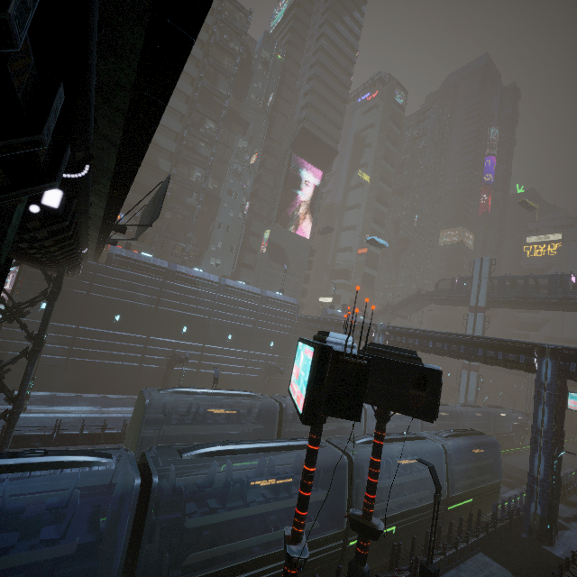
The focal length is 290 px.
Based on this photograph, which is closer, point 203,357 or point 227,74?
point 203,357

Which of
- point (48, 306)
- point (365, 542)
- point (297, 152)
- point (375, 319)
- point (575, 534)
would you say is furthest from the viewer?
point (375, 319)

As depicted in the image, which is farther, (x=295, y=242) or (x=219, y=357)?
(x=295, y=242)

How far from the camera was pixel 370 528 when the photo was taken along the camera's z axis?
24.3 feet

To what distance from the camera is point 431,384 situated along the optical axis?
24.0 ft

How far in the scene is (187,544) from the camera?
9867 mm

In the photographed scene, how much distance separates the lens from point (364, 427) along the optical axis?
22.9 metres

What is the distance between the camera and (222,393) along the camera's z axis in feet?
55.5

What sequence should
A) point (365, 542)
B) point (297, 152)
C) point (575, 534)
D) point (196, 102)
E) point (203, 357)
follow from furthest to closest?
point (297, 152)
point (196, 102)
point (203, 357)
point (575, 534)
point (365, 542)

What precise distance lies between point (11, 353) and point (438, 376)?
3139 centimetres

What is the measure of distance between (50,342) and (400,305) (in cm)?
5435

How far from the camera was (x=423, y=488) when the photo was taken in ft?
57.1

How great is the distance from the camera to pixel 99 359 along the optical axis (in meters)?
27.2

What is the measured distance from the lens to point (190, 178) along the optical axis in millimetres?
44438

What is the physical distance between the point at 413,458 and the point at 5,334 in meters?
31.2

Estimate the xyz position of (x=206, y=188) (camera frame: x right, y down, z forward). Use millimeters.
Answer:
(-12983, -15852, 45906)

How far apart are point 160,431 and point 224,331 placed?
63.0ft

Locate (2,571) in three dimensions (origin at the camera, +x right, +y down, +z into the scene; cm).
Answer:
(-779, 770, 786)

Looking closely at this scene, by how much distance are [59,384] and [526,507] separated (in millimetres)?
36966

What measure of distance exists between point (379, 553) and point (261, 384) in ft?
82.1

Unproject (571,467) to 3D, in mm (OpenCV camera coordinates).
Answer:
(37014, 23436, 37781)

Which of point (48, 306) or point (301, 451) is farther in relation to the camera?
point (301, 451)

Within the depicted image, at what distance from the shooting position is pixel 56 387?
25.5 metres
